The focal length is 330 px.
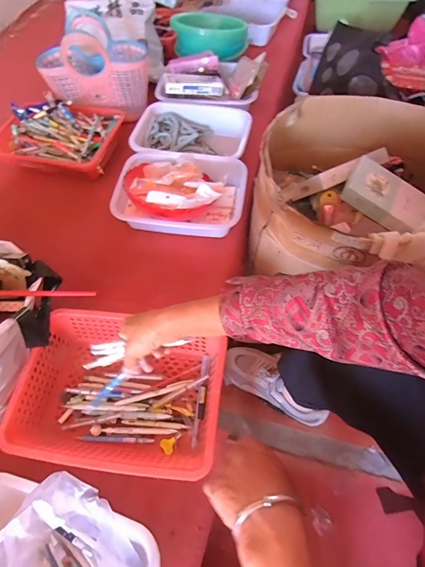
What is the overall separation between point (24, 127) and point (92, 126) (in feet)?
0.623

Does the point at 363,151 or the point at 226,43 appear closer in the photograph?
the point at 363,151

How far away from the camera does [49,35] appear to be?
4.660 ft

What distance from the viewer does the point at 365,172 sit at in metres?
0.685

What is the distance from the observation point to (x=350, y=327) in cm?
28.8

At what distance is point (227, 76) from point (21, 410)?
1.004 meters

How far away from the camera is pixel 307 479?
65.9 centimetres

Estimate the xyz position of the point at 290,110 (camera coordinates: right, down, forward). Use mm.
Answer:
(180, -398, 769)

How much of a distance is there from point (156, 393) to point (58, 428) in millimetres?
171

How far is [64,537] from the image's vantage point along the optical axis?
1.542 feet

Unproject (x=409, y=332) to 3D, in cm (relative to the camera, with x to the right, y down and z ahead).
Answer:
(14.7, 3.6, 25.0)

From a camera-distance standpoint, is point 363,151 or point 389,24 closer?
point 363,151

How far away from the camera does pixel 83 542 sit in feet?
1.532

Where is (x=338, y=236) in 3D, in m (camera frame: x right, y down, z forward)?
(0.217, -0.081, 0.577)

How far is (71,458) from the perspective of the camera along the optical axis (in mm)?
484

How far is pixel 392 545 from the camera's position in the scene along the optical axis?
0.597 metres

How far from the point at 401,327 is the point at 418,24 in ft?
4.670

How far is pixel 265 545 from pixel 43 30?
1.889 m

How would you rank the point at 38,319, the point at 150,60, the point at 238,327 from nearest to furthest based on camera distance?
1. the point at 238,327
2. the point at 38,319
3. the point at 150,60

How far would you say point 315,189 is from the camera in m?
0.728

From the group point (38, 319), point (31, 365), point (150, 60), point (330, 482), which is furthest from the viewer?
point (150, 60)

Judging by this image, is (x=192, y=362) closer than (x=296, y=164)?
Yes

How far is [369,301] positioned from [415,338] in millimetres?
44
